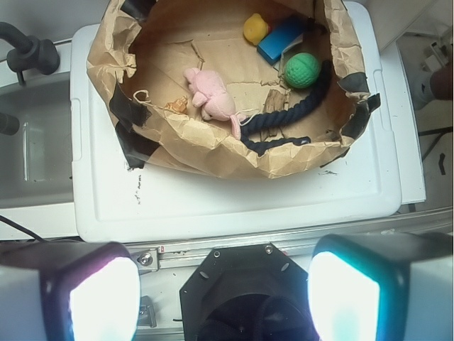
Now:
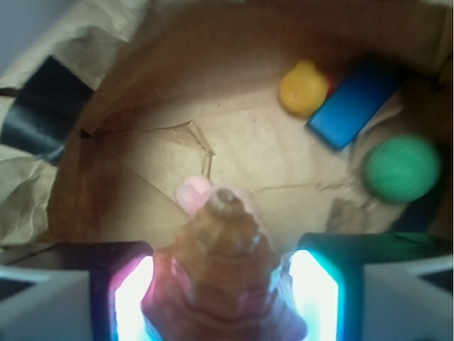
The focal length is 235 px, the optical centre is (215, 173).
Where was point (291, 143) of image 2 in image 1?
[248, 59]
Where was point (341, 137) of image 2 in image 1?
[273, 55]
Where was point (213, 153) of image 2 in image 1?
[204, 61]
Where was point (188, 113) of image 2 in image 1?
[191, 37]
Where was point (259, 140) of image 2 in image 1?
[230, 56]
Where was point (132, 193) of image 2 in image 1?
[154, 79]
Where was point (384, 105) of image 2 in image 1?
[298, 40]
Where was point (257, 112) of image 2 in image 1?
[230, 41]
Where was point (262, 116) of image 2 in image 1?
[232, 43]
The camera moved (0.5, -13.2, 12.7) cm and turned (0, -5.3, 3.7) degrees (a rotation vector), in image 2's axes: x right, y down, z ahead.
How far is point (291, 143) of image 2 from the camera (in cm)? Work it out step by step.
Same point in image 1: (248, 59)
Lens distortion: small
Corrected for the turn = (248, 59) rotated by (0, 5.3, -3.7) degrees = (263, 55)
Shift in y = 55 - 143 = -88 px
Pixels from centre = 55 - 173 = -118 px
Depth = (focal length * move down - pixels from centre * move ahead) / shift = (235 * (-13.2) - (-118) * 12.7) / (-88) = (-3102 - (-1498.6)) / (-88) = -1603.4 / (-88) = 18.2 cm
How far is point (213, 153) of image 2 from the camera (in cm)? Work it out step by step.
Same point in image 1: (204, 61)
Lens distortion: small
Corrected for the turn = (204, 61) rotated by (0, 5.3, -3.7) degrees = (219, 61)
Shift in y = 61 - 153 = -92 px
Pixels from centre = 61 - 173 = -112 px
Depth = (focal length * move down - pixels from centre * move ahead) / shift = (235 * (-13.2) - (-112) * 12.7) / (-92) = (-3102 - (-1422.4)) / (-92) = -1679.6 / (-92) = 18.3 cm
